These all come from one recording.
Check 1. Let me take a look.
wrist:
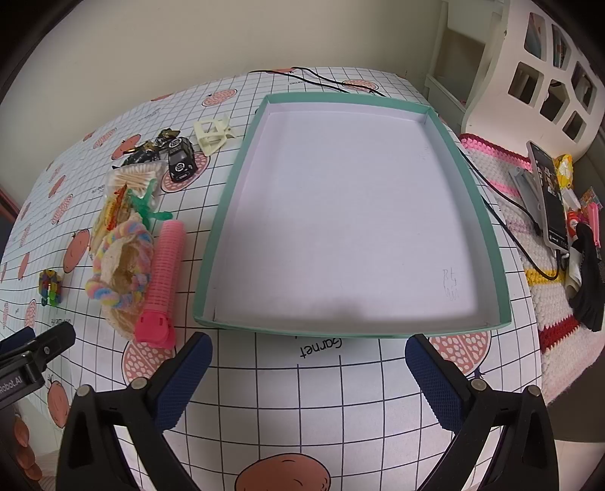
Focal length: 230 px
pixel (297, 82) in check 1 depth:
32.3cm
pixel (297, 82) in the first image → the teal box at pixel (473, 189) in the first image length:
34.6cm
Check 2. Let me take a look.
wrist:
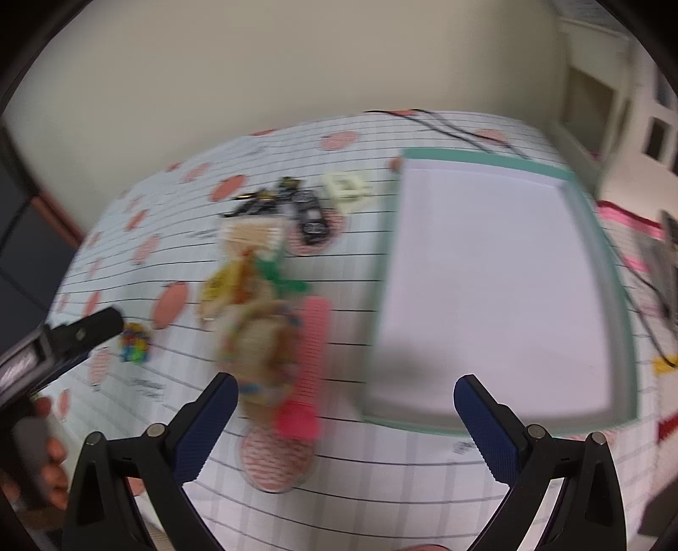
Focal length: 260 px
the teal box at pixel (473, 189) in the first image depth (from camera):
17.4cm
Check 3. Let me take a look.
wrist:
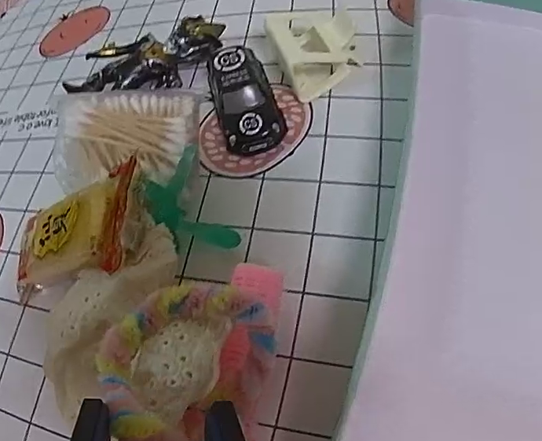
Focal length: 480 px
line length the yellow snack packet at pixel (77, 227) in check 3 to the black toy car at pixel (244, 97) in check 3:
10.9cm
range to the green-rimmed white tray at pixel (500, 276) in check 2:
19.5cm
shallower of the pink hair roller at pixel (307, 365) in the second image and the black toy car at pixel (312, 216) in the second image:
the pink hair roller
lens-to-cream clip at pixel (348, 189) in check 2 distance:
25.9cm
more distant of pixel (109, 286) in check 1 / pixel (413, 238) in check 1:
pixel (413, 238) in check 1
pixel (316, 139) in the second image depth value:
38.8cm
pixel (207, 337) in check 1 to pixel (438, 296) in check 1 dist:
16.2cm
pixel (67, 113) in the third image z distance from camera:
24.4cm
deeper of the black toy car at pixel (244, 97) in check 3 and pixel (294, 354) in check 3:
the black toy car at pixel (244, 97) in check 3
